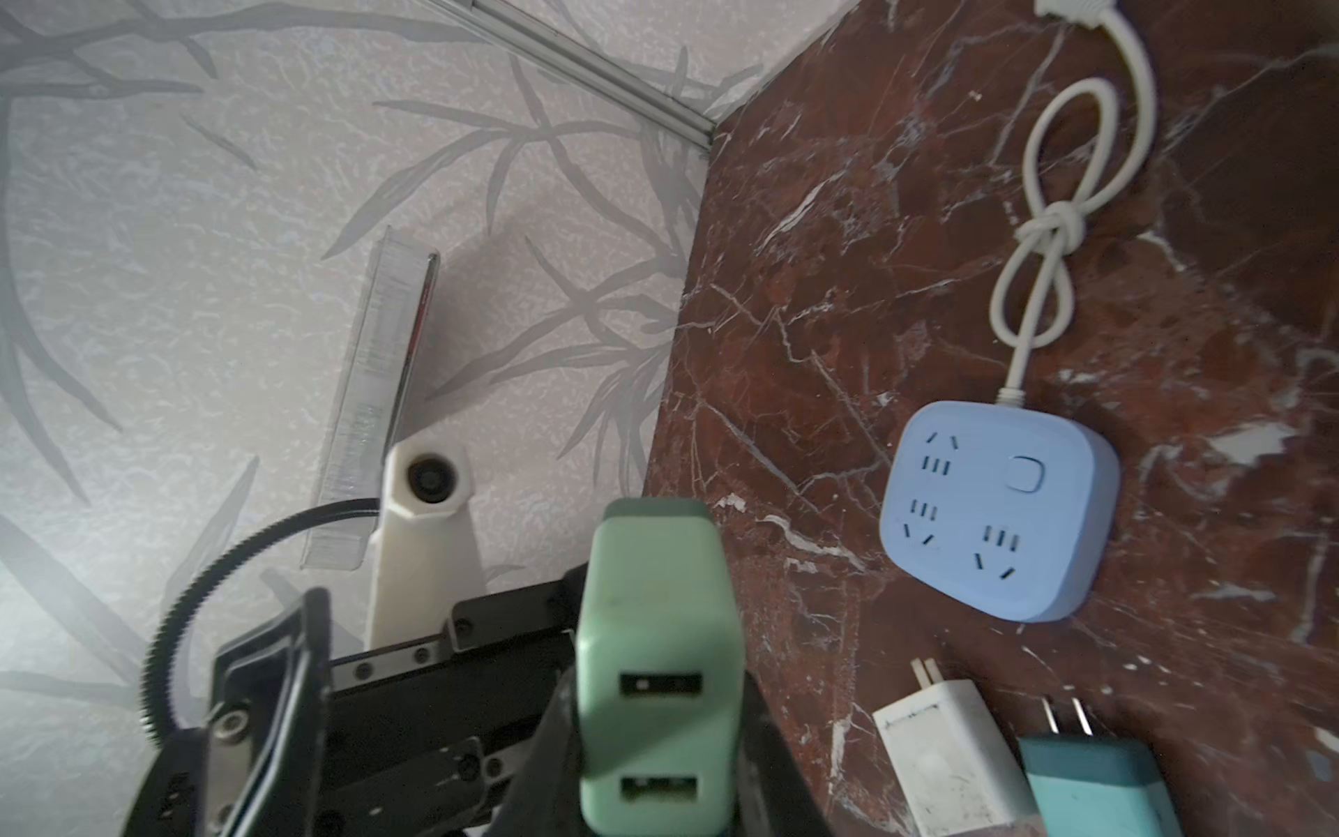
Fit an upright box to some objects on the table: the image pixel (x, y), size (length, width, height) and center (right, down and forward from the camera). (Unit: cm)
1. blue power strip: [1006, 513], [9.5, 9.4, 3.2], [17.5, 4.4, 26.2] cm

